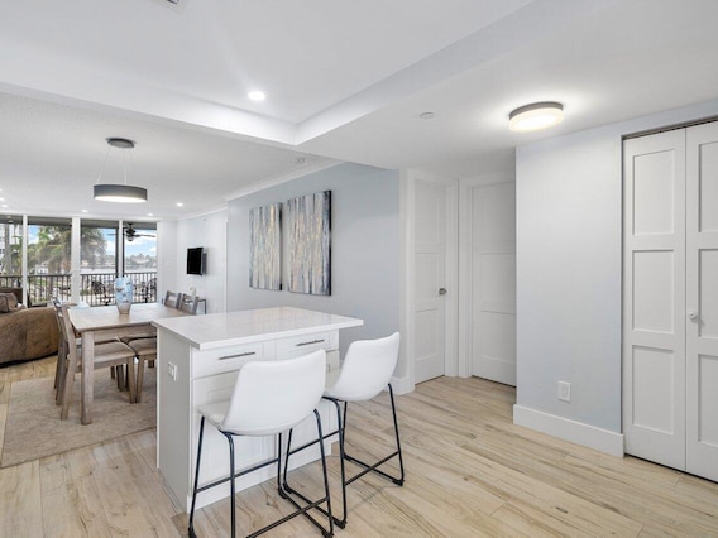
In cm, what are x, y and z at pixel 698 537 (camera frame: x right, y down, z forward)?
(160, 127, 187)

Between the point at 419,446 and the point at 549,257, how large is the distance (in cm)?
170

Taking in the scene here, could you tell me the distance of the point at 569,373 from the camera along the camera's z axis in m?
2.87

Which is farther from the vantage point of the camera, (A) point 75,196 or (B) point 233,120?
(A) point 75,196

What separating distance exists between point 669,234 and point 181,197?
272 inches

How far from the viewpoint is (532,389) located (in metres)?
3.07

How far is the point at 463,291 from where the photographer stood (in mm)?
4436

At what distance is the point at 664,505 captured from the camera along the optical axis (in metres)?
2.12

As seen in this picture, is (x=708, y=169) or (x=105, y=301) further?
(x=105, y=301)

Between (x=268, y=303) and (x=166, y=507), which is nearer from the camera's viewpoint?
(x=166, y=507)

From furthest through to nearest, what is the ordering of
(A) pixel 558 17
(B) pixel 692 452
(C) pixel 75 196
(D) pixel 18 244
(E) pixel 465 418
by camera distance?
(D) pixel 18 244
(C) pixel 75 196
(E) pixel 465 418
(B) pixel 692 452
(A) pixel 558 17

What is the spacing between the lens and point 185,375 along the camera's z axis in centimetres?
200

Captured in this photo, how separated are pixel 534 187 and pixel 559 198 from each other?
219 mm

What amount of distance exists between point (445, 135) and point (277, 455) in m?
2.47

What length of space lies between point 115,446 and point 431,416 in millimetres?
2427

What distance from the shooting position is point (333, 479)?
232 centimetres

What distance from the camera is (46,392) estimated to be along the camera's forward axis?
3.76 metres

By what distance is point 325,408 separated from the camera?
8.29 ft

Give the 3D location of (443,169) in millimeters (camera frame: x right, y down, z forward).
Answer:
(866, -1026, 4017)

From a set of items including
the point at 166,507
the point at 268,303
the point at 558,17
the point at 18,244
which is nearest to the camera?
the point at 558,17

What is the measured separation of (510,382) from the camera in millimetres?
4103

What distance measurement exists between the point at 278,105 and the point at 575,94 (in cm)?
189

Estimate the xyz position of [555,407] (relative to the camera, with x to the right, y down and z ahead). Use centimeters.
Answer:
(148, 104, 295)
